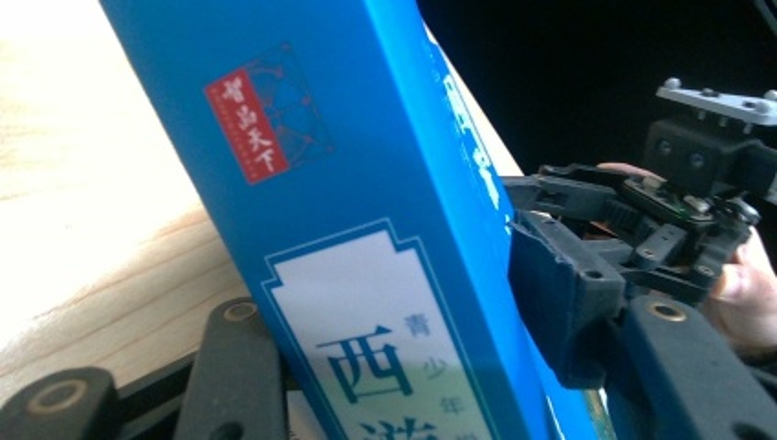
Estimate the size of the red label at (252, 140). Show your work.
Physical span ≈ 1.4 cm
Edge pixels: (224, 78), (269, 176)
Span in the image = √((269 − 224)² + (176 − 78)²) = 108 px
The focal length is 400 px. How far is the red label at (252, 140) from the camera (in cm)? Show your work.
Distance = focal length × physical span / span in the image = 400 × 1.4 / 108 = 5.2 cm
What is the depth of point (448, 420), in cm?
6.5
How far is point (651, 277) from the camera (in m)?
0.169
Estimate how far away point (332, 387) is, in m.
0.068
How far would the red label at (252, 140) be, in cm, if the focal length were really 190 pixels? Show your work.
Distance = focal length × physical span / span in the image = 190 × 1.4 / 108 = 2.5 cm
